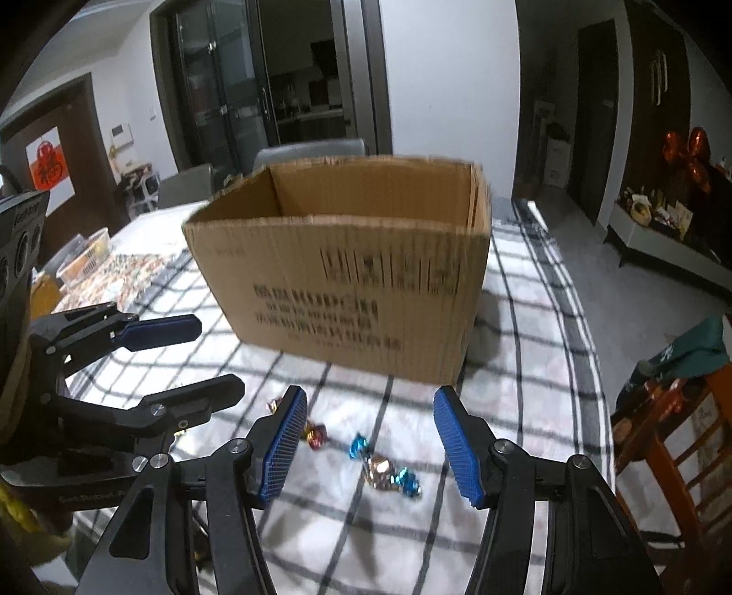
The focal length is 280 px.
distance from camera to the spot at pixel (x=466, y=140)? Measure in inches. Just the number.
41.4

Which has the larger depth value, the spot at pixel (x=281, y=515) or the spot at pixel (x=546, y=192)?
spot at pixel (x=546, y=192)

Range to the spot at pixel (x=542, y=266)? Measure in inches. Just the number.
13.6

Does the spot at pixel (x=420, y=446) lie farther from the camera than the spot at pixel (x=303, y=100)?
Nope

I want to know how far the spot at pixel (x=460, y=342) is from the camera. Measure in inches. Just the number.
7.3

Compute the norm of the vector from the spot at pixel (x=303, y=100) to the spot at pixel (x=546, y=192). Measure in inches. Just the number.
127.4

